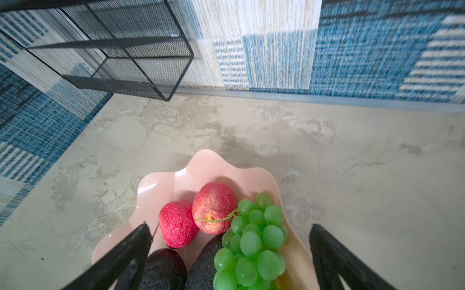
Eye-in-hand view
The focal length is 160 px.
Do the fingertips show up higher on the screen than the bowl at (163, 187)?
No.
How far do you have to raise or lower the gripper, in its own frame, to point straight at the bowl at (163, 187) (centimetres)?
Move the gripper 8.2 cm down.
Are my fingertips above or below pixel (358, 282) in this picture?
The fingertips appear above pixel (358, 282) in the picture.
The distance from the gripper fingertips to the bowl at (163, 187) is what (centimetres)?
Looks like 18.4 cm.
